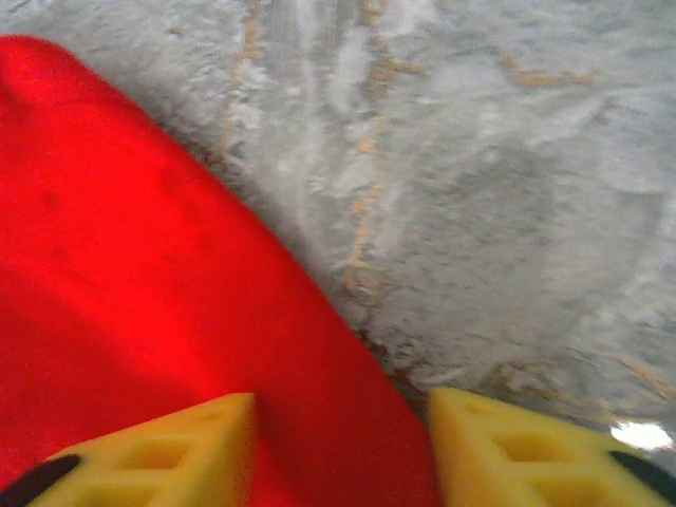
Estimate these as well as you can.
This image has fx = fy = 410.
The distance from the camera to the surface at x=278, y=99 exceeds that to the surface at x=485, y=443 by 2.8 cm.
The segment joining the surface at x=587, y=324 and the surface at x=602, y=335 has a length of 0.3 cm.
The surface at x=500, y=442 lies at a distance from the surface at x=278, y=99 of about 8.3 cm.
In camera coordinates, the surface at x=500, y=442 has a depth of 6.8 cm.
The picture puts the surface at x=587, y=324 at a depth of 8.3 cm.
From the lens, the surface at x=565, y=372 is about 8.5 cm away.
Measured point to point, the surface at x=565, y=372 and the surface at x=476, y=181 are 4.4 cm apart.
